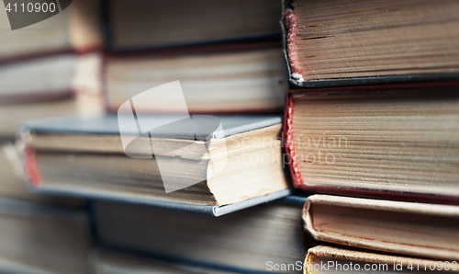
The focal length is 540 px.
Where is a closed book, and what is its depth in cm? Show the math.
Location: (158, 159)
Opposite edges: (26, 155), (281, 161)
Size in the image = √((281 - 26)² + (161 - 155)²) = 255 px
True size ≈ 14.0 cm
Depth = focal length × true size / size in the image = 540 × 14.0 / 255 = 29.6 cm
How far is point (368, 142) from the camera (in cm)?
27.2
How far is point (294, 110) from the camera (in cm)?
29.3
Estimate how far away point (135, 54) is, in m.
0.381
